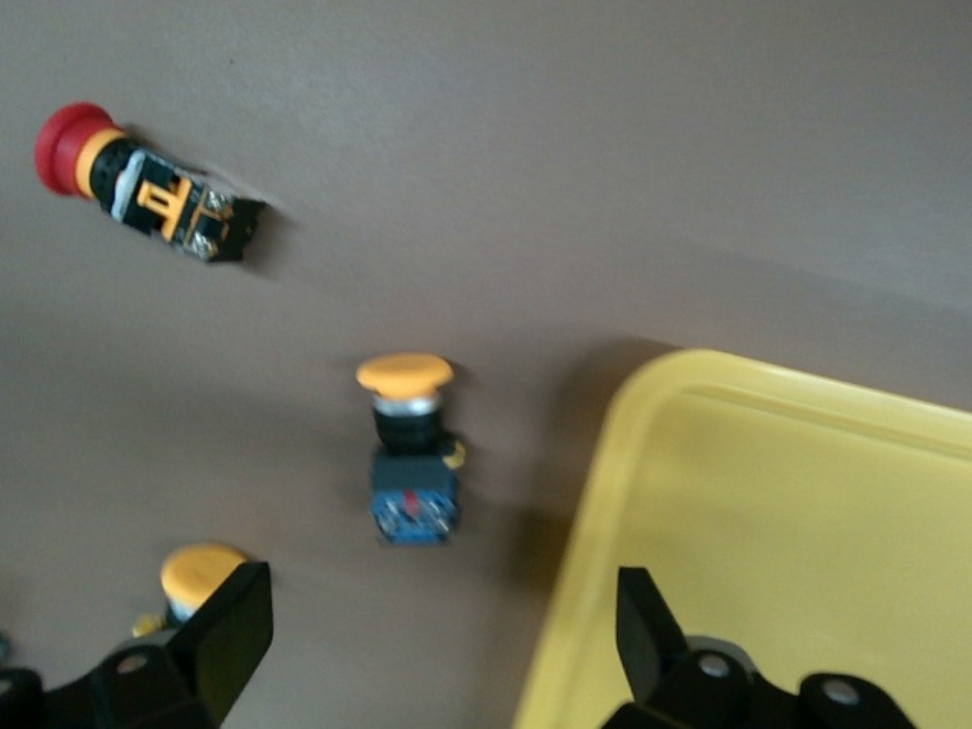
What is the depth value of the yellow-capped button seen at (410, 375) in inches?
9.5in.
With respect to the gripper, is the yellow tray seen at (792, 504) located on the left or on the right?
Right.
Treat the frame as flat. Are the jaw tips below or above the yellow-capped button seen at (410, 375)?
Below.
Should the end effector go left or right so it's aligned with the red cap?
Left.
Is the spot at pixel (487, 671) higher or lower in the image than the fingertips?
Lower.
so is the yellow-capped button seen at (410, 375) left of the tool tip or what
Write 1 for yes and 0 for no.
1
